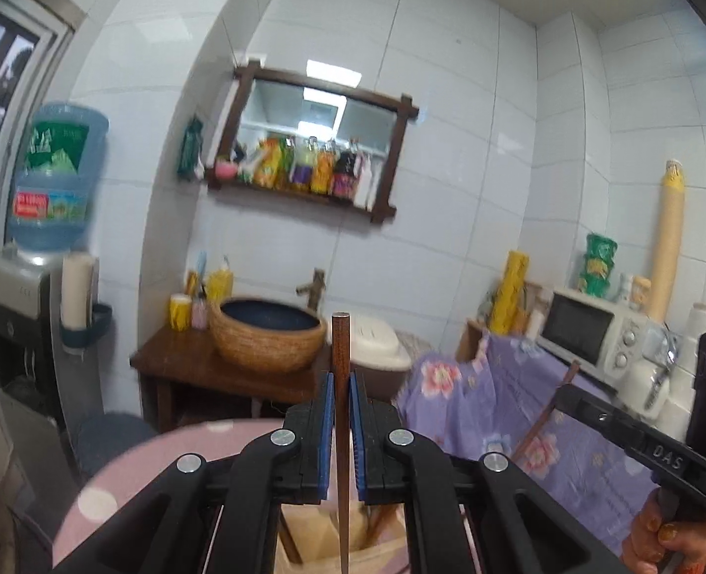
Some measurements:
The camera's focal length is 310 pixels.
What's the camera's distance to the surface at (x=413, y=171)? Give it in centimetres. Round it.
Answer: Around 120 centimetres.
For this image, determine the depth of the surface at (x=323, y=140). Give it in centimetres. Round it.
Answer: It's 106 centimetres away.
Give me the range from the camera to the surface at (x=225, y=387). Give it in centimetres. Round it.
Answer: 74 centimetres.
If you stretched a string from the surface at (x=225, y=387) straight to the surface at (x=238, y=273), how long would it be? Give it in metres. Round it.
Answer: The distance is about 0.53 metres.
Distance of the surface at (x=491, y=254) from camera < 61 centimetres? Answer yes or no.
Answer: No.
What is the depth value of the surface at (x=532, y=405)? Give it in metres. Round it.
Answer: 0.85 metres or so.
